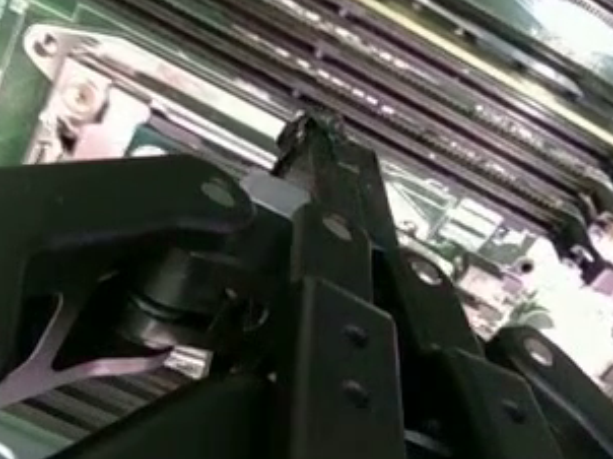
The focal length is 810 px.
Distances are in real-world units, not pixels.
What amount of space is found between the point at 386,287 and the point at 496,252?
0.290 ft

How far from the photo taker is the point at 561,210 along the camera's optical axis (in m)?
0.195

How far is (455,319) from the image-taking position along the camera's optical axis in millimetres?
120

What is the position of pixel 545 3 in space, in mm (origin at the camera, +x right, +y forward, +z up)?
(50, 169, 47)

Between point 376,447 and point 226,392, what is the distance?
0.70 inches

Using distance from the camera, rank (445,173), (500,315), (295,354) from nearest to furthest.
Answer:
(295,354) < (445,173) < (500,315)

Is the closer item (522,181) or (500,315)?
(522,181)

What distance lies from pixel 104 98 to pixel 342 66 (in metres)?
0.054

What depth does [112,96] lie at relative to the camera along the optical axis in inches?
7.01

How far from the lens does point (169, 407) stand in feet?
0.268

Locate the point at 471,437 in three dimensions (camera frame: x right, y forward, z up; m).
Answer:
(0.018, 0.091, -0.023)

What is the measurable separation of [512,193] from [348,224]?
0.253 ft

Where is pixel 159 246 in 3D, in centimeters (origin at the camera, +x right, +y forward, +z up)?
(-1.9, 10.6, -0.2)

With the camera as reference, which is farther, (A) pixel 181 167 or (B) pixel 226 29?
(B) pixel 226 29

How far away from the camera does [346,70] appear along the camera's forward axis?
0.176 metres

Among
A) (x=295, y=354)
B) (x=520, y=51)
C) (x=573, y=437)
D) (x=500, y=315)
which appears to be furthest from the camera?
(x=500, y=315)

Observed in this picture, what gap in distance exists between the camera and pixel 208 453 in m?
0.079

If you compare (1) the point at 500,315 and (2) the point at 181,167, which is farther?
(1) the point at 500,315

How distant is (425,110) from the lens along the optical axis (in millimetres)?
182

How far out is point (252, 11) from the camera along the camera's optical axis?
0.170m

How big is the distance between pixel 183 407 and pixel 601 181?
13.7 centimetres

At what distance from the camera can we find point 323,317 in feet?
0.309

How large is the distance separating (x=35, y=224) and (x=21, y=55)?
4.12 inches
